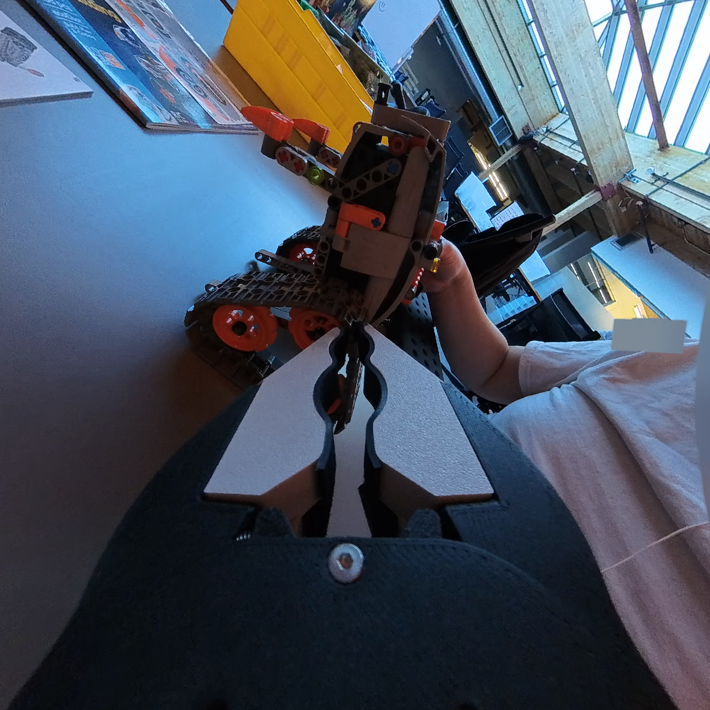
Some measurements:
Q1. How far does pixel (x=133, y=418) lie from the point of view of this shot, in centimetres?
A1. 13.2 cm.

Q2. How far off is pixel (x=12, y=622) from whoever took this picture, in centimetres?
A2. 8.6 cm from the camera.

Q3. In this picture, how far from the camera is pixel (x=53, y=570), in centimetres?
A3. It's roughly 9.6 cm from the lens.

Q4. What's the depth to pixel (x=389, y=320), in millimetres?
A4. Maybe 385 mm.

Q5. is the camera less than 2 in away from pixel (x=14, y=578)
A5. No

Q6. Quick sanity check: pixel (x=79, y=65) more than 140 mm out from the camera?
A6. Yes

